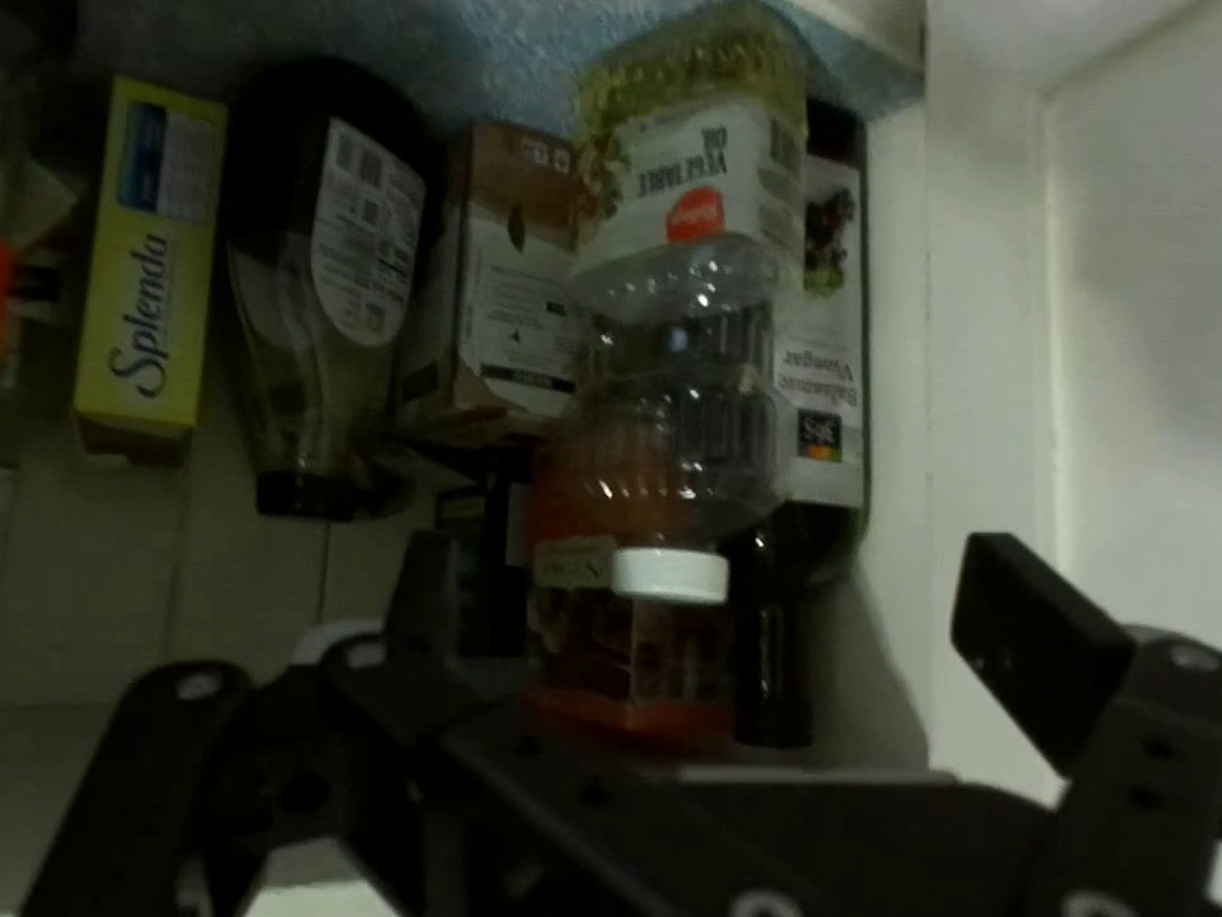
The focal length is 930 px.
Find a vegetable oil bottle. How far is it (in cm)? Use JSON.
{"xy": [710, 167], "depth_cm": 31.6}
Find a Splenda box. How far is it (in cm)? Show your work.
Pixel: (149, 256)
Edge pixels: (129, 460), (169, 90)
Size in pixels = sqrt((169 - 129)^2 + (460 - 90)^2) = 372 px
Real size ≈ 16.3 cm
Depth = focal length * real size / size in pixels = 930 * 16.3 / 372 = 40.8 cm
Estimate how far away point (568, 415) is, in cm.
42.2
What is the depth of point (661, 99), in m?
0.336
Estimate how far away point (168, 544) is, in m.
0.480
